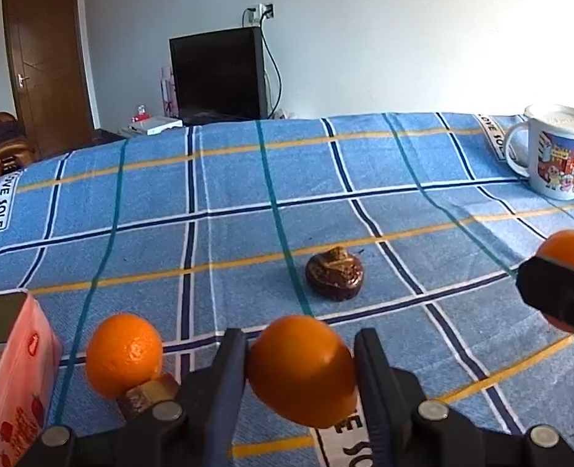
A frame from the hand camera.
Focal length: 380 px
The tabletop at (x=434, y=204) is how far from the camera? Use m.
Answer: 0.358 metres
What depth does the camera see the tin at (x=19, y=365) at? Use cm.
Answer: 15.3 centimetres
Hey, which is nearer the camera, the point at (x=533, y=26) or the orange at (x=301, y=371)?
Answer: The orange at (x=301, y=371)
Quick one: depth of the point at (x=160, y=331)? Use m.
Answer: 0.225 metres
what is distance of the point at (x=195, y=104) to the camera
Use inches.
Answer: 76.5 inches
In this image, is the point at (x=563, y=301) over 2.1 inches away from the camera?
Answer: Yes
